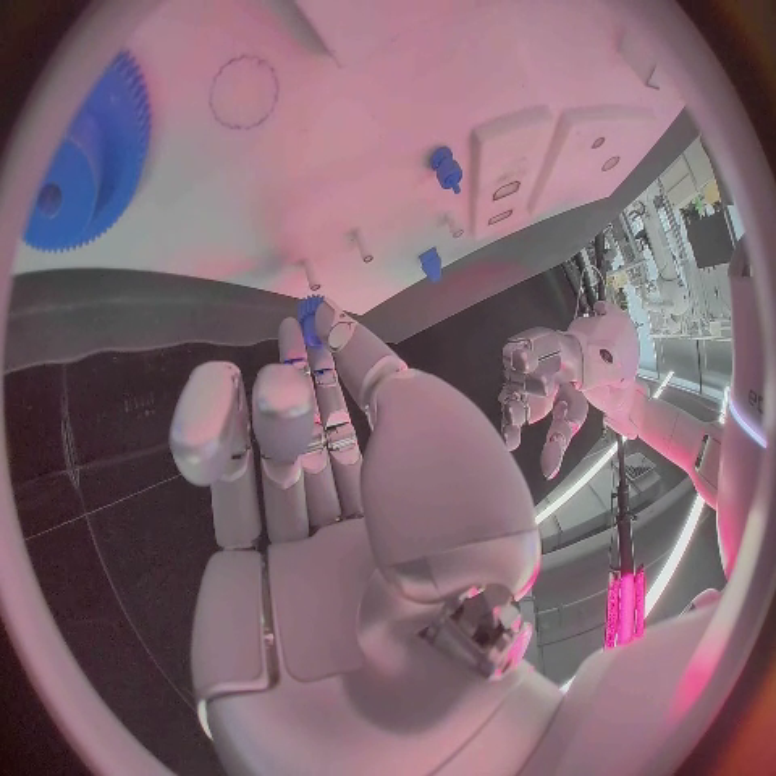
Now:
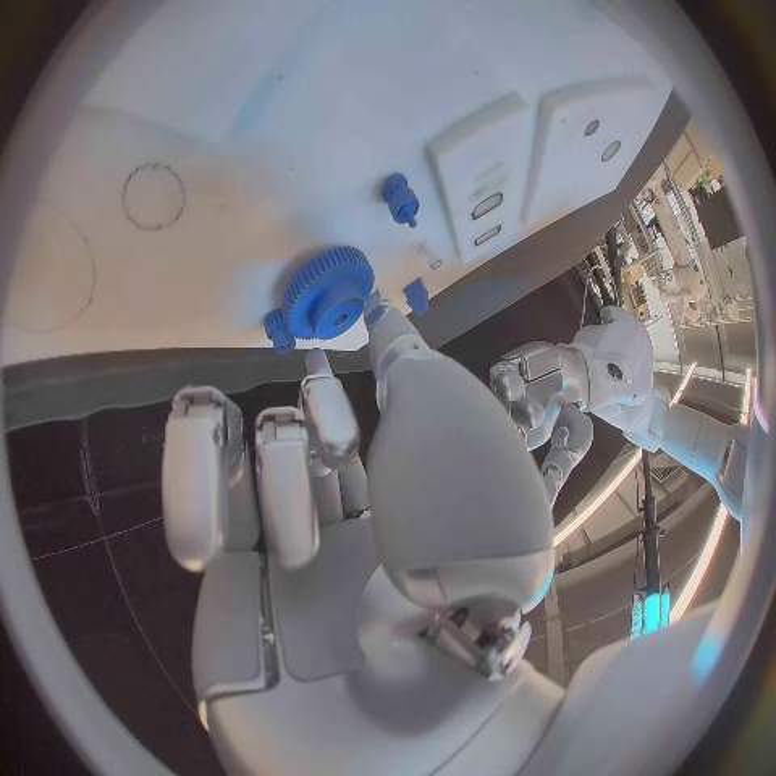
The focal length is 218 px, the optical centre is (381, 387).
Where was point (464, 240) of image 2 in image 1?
[482, 217]
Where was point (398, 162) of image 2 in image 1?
[448, 138]
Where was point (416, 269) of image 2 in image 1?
[437, 236]
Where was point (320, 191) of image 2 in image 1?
[384, 144]
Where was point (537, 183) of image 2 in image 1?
[549, 179]
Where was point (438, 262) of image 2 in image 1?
[460, 232]
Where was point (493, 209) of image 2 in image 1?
[510, 194]
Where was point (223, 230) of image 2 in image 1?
[292, 154]
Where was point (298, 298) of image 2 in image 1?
moved
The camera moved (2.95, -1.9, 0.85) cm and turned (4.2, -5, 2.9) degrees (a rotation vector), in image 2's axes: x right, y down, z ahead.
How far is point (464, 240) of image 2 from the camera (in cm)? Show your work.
Match in image 1: (482, 217)
Lens distortion: too large to triangulate
Depth by eye ≈ 14.4 cm
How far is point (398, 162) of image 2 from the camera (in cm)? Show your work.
Match in image 1: (448, 138)
Lens distortion: too large to triangulate
Depth by eye ≈ 7.7 cm
